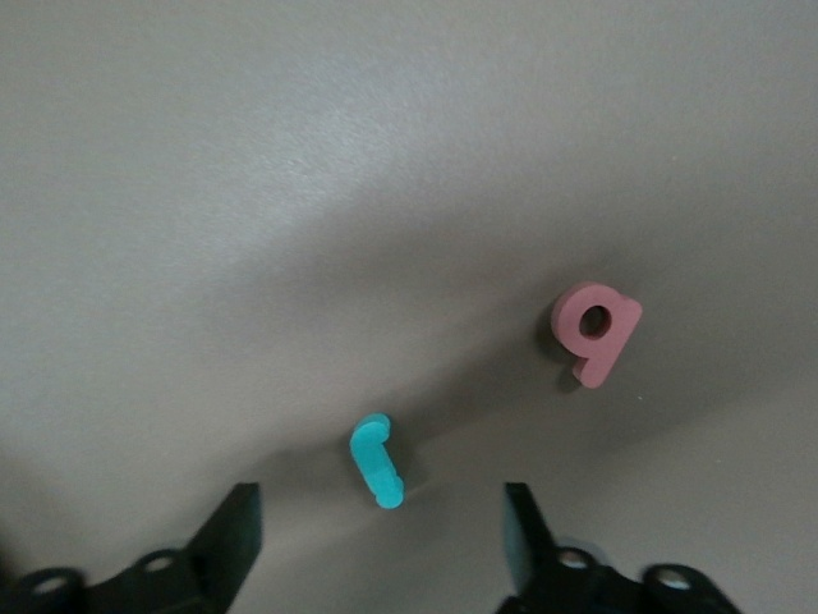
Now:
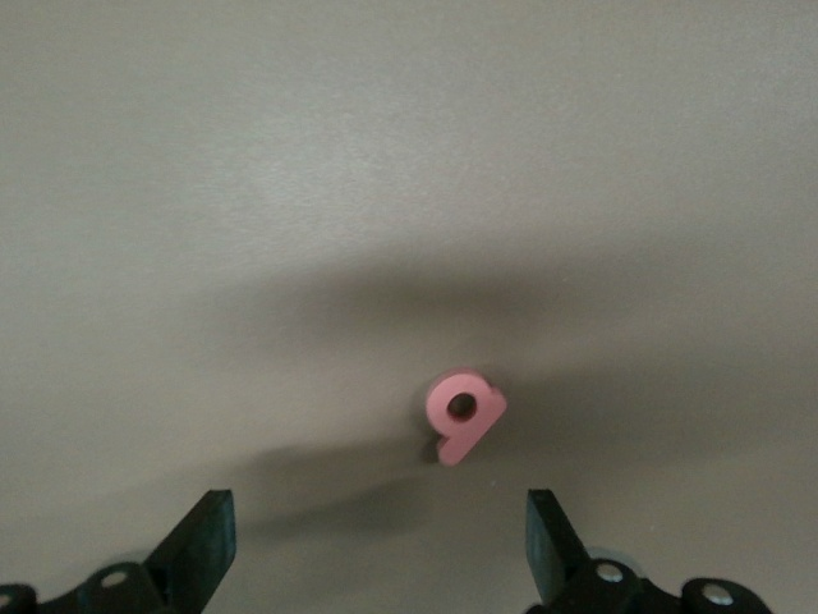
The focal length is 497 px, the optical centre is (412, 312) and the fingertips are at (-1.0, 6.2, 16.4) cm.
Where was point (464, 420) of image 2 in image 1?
[600, 335]
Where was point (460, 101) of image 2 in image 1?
out of view
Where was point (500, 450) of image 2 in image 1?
[643, 361]
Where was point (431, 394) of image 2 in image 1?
[559, 315]
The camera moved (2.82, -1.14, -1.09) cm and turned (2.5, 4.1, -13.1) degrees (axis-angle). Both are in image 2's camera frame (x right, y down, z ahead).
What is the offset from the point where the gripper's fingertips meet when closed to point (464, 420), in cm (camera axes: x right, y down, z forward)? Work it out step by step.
Same point in image 1: (600, 335)
Lens distortion: small
Corrected for the turn = (600, 335) rotated by (-2.5, -4.1, 13.1) degrees = (549, 393)
Disparity in x = 549 - 464 = 85 px
Pixels from centre = 549 - 412 = 137 px
Depth = (focal length · move right - pixels from centre · move ahead) / disparity = (497 · 2.82 - 137 · (-1.09)) / 85 = (1401.54 - (-149.33)) / 85 = 1550.87 / 85 = 18.2 cm
Right of the camera = (x - centre x) · depth / focal length = (464 - 412) · 18.2 / 497 = 1.9 cm
Down from the camera = (y - centre y) · depth / focal length = (420 - 312) · 18.2 / 497 = 4.0 cm
From the fingertips = (right, down, depth) - fingertips = (1.9, 4.0, 18.2) - (-1.0, 6.2, 16.4) = (2.9, -2.2, 1.8) cm
Is that point where the fingertips would close? no
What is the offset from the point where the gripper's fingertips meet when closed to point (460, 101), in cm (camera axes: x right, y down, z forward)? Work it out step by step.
Same point in image 1: out of view, so can't triangulate
Estimated depth ≈ 16.6 cm
Right of the camera = (x - centre x) · depth / focal length = (460 - 412) · 16.6 / 497 = 1.6 cm
Down from the camera = (y - centre y) · depth / focal length = (101 - 312) · 16.6 / 497 = -7.0 cm
From the fingertips = (right, down, depth) - fingertips = (1.6, -7.0, 16.6) - (-1.0, 6.2, 16.4) = (2.6, -13.2, 0.2) cm
Is that point where the fingertips would close? no
